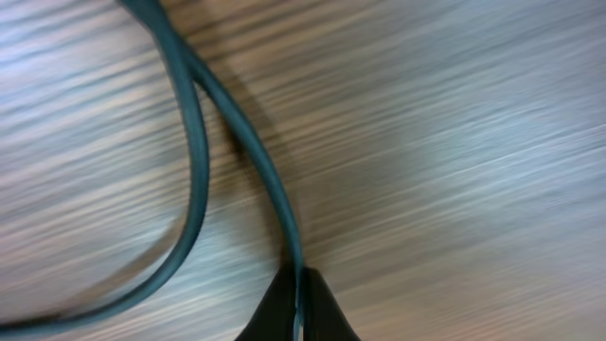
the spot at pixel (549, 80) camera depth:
3 in
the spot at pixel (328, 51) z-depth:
3 in
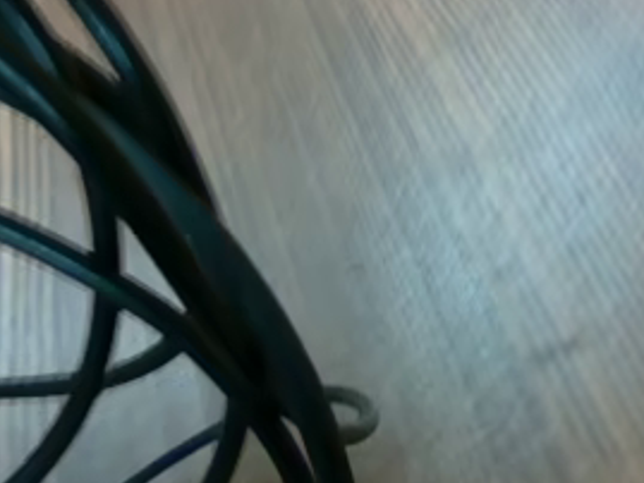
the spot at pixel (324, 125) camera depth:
9 in
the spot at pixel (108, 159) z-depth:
3 in
